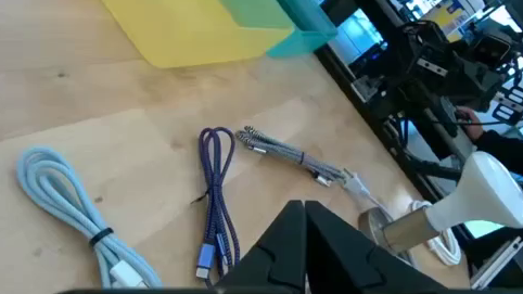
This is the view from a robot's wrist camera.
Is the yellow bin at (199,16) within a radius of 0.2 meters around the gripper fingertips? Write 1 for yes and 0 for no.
0
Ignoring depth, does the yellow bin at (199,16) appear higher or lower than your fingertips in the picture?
higher
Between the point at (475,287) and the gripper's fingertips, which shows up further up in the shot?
the gripper's fingertips
